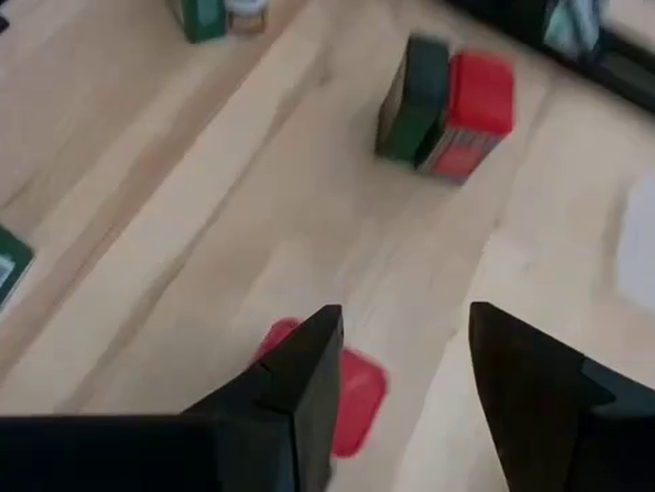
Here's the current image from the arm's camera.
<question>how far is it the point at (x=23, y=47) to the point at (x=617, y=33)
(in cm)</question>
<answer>53.8 centimeters</answer>
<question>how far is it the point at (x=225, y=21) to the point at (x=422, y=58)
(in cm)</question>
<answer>17.2 centimeters</answer>
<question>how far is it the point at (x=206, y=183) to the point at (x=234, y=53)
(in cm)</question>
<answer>12.3 centimeters</answer>
